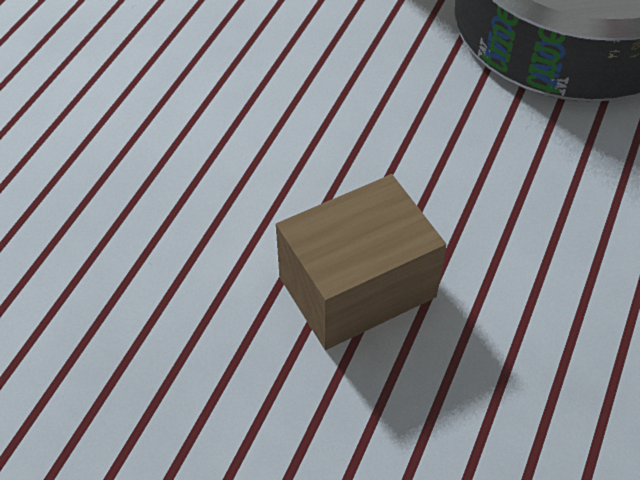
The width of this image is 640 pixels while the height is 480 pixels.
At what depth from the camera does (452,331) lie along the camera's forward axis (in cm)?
25.0

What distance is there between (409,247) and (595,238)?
6.8 centimetres

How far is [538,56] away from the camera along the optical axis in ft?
0.95

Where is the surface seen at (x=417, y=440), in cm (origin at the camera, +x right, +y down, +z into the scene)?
(2.5, 5.2, 23.0)

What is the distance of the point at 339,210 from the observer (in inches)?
9.54

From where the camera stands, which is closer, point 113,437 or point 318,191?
point 113,437

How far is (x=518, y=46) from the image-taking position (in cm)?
29.0

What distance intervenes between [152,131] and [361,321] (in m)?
0.10

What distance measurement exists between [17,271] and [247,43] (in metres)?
0.12

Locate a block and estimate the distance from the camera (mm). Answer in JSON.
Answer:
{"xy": [359, 260], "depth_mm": 233}

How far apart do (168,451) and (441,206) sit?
110 mm

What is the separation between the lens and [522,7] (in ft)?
0.92

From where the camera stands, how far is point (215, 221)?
273 millimetres

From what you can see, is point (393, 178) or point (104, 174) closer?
point (393, 178)

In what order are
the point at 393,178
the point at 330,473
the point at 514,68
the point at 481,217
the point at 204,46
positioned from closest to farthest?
the point at 330,473, the point at 393,178, the point at 481,217, the point at 514,68, the point at 204,46

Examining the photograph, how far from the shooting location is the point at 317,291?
9.00 inches

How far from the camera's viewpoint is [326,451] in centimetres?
22.9

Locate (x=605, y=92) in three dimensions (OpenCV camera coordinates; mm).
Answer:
(94, -48, 294)
